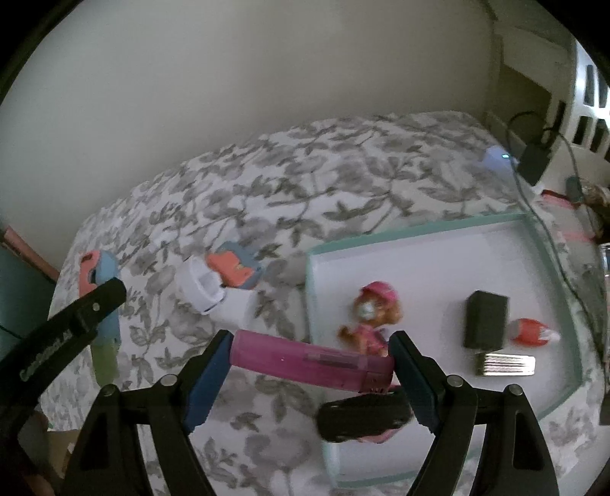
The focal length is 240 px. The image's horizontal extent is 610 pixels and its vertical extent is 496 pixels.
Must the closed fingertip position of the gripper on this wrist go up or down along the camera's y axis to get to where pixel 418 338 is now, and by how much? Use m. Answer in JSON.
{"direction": "down", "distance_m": 0.031}

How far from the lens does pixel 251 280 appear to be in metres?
0.260

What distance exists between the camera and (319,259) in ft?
0.837

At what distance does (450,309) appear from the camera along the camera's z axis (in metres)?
0.206

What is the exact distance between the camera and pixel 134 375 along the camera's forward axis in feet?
0.798

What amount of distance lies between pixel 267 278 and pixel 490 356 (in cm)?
24.9

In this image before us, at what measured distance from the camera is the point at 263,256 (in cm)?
28.8

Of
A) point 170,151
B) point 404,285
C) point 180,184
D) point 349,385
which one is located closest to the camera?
point 349,385

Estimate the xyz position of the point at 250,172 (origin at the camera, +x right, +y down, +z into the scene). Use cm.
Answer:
(-10.3, -16.9, 38.1)

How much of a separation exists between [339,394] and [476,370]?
138 mm

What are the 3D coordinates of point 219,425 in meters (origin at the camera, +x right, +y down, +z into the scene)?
(-0.096, 0.169, 0.198)

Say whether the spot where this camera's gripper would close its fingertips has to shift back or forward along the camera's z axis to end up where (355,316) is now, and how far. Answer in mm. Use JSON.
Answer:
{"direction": "forward", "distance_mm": 97}

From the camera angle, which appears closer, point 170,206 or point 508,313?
point 508,313

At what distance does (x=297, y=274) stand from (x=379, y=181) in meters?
0.177

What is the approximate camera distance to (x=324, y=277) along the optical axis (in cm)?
25.3

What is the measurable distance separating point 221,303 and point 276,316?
0.062 meters

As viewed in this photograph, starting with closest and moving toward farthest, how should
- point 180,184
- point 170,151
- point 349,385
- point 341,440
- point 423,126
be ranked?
point 349,385
point 341,440
point 423,126
point 180,184
point 170,151

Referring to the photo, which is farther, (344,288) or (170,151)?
(170,151)

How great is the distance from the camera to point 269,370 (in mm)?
98

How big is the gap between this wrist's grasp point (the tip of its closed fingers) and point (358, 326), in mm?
81

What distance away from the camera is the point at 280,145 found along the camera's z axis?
1.329 ft

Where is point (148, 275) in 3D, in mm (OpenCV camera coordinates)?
(-267, 11, 324)

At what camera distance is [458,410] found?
0.051 m

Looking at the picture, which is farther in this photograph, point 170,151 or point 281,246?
point 170,151

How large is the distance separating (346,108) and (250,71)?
0.751ft

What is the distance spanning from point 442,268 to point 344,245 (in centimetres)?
11.3

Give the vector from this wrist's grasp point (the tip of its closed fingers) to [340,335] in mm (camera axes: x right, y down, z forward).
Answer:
(28, 26, 82)
